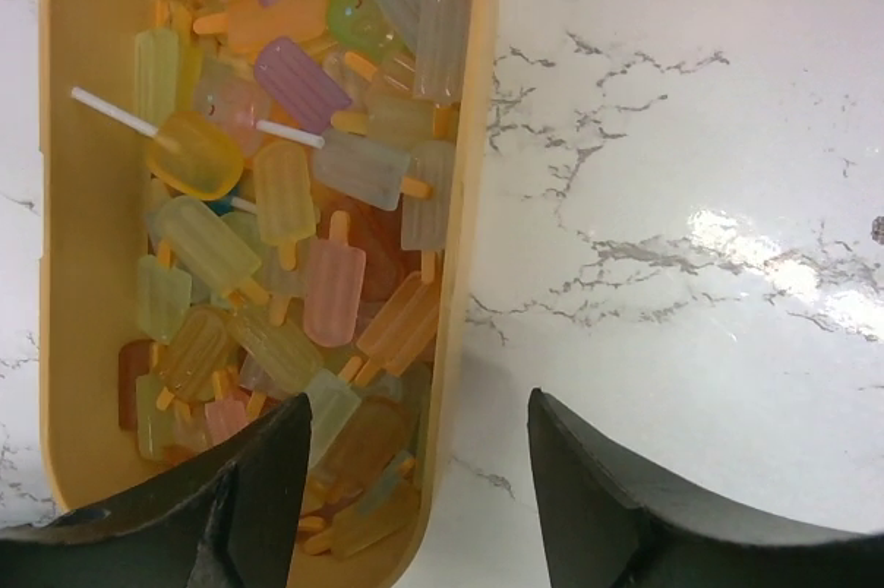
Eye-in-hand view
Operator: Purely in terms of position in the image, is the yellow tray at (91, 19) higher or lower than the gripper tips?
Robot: Higher
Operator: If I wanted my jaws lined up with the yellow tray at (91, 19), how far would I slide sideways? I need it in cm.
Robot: Left: 8.0 cm
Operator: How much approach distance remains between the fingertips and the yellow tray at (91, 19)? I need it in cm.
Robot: 6.8 cm
